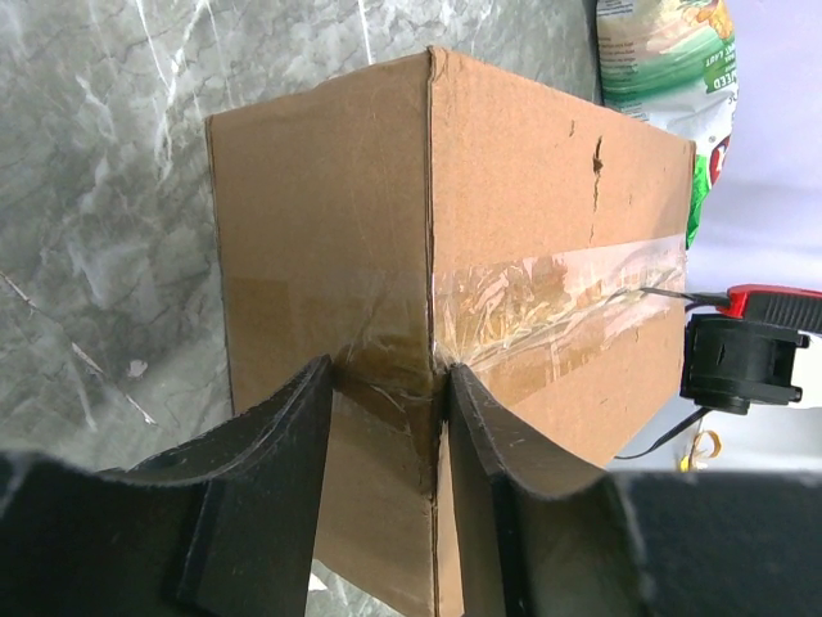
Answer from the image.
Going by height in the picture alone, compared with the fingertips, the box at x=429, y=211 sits higher.
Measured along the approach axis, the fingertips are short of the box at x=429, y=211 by 1.6 cm.
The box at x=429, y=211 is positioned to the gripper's right.
